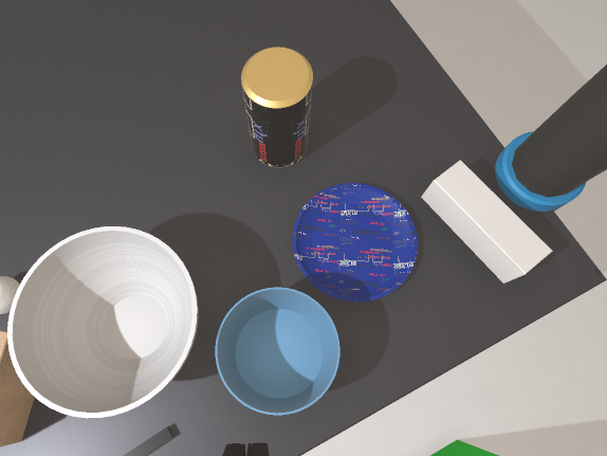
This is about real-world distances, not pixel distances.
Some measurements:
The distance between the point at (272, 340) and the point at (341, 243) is 12.8 cm.
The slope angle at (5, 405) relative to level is 90 deg.
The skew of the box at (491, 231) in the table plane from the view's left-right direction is 51 deg.
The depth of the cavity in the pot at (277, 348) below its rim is 6.2 cm.
